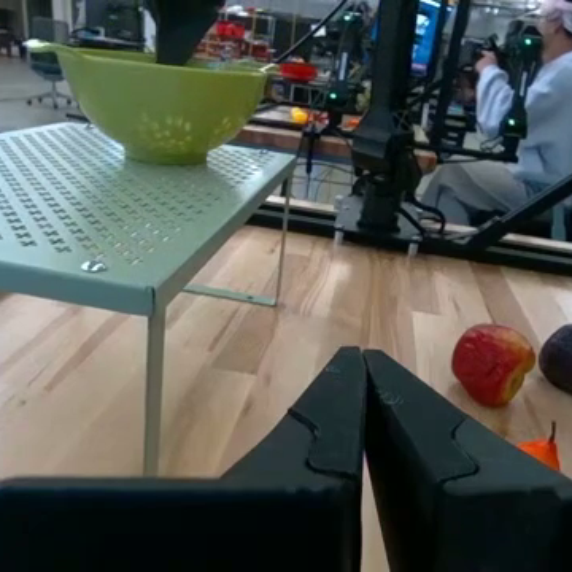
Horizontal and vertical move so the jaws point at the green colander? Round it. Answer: Left: 10 centimeters / up: 5 centimeters.
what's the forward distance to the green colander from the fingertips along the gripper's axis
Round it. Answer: Approx. 25 centimeters.
